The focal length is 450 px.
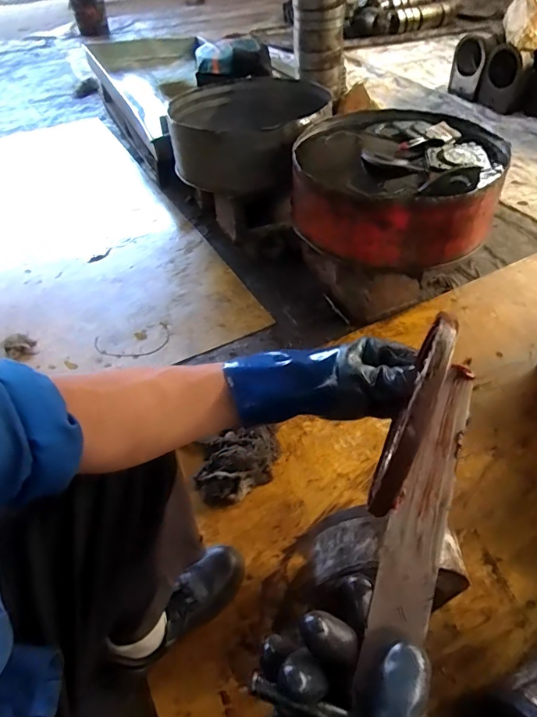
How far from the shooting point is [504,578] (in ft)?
2.640

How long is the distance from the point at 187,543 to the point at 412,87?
246.9 centimetres

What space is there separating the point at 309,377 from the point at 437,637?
60.9 centimetres

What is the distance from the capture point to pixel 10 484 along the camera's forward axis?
1.164 ft

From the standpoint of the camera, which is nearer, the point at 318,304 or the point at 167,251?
the point at 318,304

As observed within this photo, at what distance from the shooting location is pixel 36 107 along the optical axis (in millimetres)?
2042

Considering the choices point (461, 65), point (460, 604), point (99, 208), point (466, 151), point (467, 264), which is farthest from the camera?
point (461, 65)

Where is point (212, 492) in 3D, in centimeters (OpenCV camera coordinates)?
(-11.0, 26.3, 87.9)

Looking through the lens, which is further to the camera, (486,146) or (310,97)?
(310,97)

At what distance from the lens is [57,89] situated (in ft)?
6.980

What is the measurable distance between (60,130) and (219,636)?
1.979 metres

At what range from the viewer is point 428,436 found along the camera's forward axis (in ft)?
1.009

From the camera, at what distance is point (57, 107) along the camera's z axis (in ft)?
6.821

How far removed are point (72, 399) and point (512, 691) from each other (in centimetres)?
62.7

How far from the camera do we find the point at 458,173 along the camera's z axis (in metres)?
1.027

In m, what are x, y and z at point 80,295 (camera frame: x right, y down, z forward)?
(-0.559, -0.187, 1.333)

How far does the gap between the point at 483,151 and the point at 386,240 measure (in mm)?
385

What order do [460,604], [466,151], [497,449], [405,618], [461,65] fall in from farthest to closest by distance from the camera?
[461,65], [466,151], [497,449], [460,604], [405,618]

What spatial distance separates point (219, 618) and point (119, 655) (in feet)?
0.608

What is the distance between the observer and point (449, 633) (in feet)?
2.468

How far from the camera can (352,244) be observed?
3.549 ft

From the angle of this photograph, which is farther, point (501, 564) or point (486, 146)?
point (486, 146)

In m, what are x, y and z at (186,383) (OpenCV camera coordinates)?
(-0.079, 0.024, 0.431)
